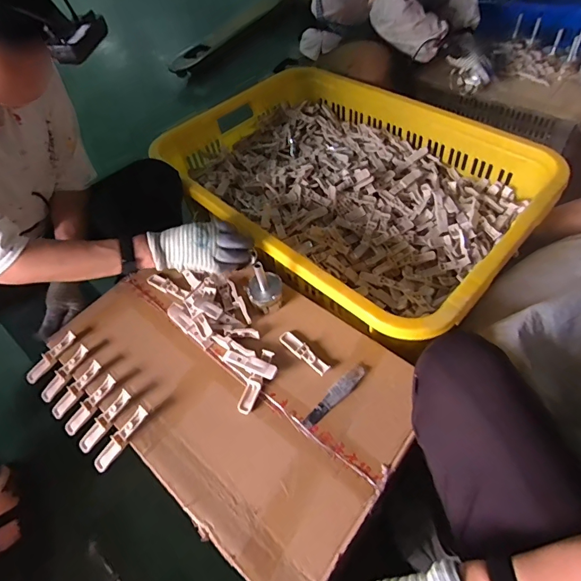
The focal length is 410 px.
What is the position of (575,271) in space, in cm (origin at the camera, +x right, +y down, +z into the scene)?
(59.7, -4.3, 87.0)

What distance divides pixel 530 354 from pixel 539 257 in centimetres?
27.0

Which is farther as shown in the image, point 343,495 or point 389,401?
point 389,401

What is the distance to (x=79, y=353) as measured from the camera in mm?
723

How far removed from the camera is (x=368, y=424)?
2.049ft

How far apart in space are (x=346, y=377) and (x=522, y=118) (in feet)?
3.590

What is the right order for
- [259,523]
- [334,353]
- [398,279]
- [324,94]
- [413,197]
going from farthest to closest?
[324,94] → [413,197] → [398,279] → [334,353] → [259,523]

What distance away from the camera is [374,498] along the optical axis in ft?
1.866

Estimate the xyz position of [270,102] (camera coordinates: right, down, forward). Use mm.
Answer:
(-61, -571, 1198)

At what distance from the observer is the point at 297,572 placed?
0.534 m

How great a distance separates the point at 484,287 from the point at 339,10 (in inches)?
41.64

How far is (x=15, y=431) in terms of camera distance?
99.8 cm

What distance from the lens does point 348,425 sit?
24.58 inches

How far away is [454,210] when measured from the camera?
0.911m

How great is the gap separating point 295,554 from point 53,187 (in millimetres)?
818

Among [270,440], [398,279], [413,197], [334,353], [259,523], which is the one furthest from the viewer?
[413,197]

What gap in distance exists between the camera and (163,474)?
611 millimetres

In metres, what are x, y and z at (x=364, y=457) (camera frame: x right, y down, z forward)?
(0.102, 0.226, 0.600)

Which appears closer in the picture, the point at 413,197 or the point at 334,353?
the point at 334,353

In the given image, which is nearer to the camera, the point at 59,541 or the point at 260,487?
the point at 260,487

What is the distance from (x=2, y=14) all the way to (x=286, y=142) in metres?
0.733

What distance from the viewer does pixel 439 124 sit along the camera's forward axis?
3.274 feet

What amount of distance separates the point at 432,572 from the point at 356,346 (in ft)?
1.063
